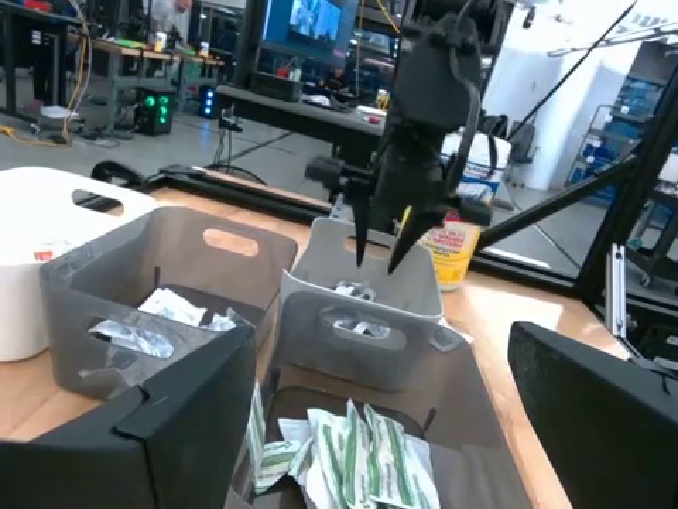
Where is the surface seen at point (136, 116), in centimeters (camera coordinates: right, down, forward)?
(-178.2, -121.0, 400.2)

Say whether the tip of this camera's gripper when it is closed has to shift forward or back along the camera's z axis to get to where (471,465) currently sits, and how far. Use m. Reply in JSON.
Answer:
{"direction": "forward", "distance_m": 0.210}

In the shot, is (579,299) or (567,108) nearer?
(579,299)

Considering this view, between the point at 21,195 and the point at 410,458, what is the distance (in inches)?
17.06

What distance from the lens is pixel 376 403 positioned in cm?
37.7

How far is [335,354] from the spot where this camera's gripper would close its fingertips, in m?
0.279

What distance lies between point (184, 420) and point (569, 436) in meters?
0.068

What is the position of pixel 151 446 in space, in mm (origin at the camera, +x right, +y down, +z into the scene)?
(-25, 25, 60)

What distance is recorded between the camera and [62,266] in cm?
31.7

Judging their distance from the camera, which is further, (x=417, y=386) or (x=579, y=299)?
(x=579, y=299)

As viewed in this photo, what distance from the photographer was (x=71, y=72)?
3.827 metres

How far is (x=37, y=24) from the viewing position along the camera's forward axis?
11.727ft

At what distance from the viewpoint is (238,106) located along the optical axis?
1.338 metres

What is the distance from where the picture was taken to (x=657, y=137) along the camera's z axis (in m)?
0.681

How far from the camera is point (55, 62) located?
366.6 cm

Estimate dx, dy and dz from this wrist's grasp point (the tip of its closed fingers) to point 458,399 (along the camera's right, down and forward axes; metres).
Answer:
(0.082, 0.091, 0.239)

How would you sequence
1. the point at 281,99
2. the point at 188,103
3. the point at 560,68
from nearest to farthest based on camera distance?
the point at 281,99 < the point at 560,68 < the point at 188,103

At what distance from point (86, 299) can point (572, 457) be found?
290 mm

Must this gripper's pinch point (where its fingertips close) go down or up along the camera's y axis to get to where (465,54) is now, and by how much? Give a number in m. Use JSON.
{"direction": "up", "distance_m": 0.167}

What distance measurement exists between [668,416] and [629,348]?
0.671 m

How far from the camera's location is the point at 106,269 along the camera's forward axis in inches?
14.80

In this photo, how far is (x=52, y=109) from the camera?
3560 mm

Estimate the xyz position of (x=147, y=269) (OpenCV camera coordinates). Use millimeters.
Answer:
(-193, 15, 459)

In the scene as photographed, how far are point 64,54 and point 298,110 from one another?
3.389 meters

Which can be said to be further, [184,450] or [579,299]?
[579,299]

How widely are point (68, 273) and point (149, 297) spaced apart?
139 mm

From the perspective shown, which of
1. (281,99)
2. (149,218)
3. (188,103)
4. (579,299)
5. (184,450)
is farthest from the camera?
(188,103)
